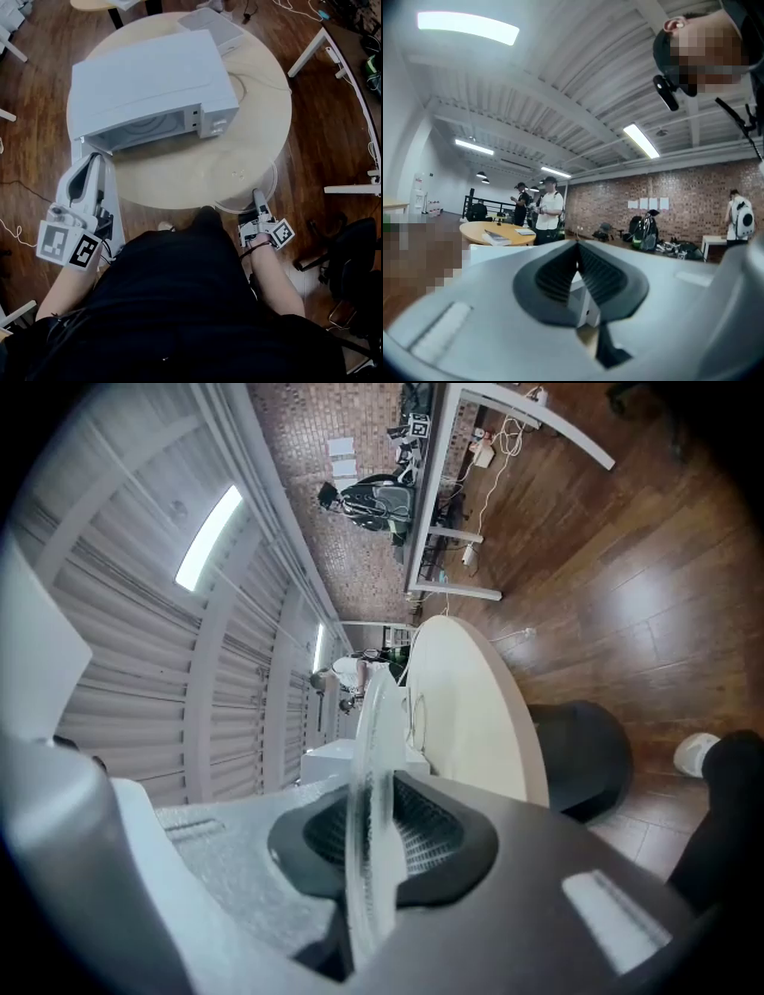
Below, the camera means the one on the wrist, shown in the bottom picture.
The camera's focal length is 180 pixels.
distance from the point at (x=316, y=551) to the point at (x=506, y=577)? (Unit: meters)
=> 3.130 m
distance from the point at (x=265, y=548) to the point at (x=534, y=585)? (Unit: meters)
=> 3.588 m
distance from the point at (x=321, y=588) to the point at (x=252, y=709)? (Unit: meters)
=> 2.933 m
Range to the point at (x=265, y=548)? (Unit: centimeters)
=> 220.6 cm
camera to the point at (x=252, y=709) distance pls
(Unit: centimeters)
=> 243.7 cm
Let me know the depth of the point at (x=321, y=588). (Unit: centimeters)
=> 372.1 cm
